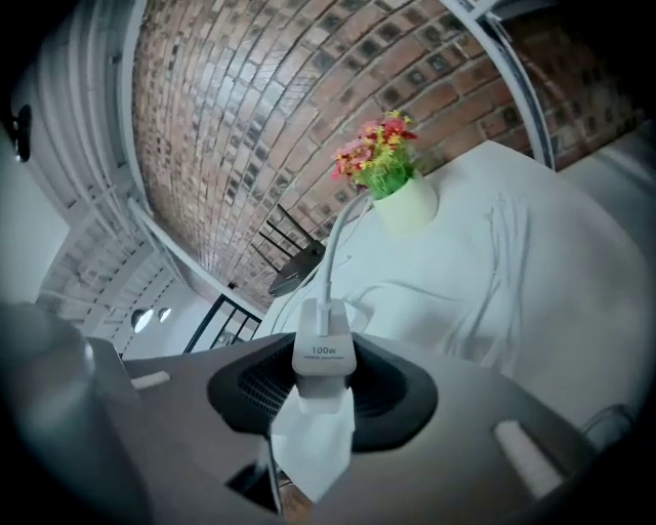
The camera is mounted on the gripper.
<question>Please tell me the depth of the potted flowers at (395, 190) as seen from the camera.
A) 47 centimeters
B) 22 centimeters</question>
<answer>B)</answer>
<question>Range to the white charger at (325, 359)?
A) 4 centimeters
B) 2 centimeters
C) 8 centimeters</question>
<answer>C)</answer>
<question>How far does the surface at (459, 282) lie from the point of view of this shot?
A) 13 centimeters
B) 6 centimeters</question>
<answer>A)</answer>
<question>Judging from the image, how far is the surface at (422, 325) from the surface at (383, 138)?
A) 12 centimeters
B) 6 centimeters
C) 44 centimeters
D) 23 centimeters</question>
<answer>D)</answer>
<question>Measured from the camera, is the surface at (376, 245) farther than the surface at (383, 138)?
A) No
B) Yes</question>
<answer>B)</answer>
